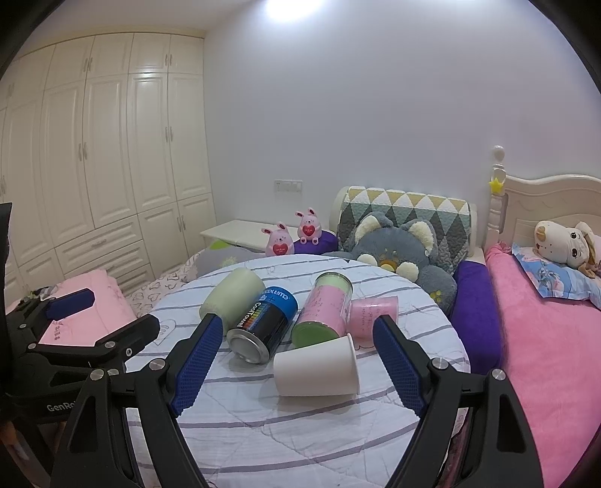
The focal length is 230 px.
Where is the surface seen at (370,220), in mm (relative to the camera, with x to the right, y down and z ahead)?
(340, -164, 1016)

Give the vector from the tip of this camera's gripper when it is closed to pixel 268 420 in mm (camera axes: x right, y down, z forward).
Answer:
(-33, 145, 81)

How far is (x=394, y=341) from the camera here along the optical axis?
91 millimetres

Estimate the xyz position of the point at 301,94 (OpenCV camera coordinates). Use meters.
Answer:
(0.032, -1.043, 1.225)

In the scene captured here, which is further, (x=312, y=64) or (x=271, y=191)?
(x=271, y=191)

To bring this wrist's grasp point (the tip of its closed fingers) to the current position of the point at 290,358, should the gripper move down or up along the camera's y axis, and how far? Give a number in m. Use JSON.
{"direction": "down", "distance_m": 0.073}

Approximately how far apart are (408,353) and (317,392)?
0.174 meters

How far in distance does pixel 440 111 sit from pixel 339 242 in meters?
0.896

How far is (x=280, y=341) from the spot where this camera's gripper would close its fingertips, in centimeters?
20.5

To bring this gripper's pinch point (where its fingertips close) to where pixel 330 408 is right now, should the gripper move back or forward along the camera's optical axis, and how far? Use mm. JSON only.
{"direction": "forward", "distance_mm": 90}

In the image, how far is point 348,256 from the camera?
1022 millimetres

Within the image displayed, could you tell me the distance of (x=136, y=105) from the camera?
4.099 feet

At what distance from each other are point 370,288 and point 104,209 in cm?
189.1

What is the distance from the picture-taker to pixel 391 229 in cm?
94.0

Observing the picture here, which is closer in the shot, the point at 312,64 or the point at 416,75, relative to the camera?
the point at 416,75

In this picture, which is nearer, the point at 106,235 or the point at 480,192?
the point at 480,192

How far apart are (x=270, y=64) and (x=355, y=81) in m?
0.699

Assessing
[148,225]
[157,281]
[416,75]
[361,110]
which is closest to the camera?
[416,75]

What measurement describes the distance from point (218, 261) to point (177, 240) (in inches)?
34.62

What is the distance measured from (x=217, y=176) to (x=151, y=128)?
0.800 m

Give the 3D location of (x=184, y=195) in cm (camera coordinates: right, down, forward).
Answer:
(-102.3, -56.0, 188.8)

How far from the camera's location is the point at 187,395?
7.1cm

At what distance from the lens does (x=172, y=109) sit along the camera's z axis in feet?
5.040

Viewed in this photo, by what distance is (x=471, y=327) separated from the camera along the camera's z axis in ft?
1.563

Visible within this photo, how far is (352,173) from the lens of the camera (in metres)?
1.262

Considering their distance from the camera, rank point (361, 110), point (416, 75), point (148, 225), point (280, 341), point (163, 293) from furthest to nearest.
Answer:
point (148, 225), point (163, 293), point (361, 110), point (416, 75), point (280, 341)

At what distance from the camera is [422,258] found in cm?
85.4
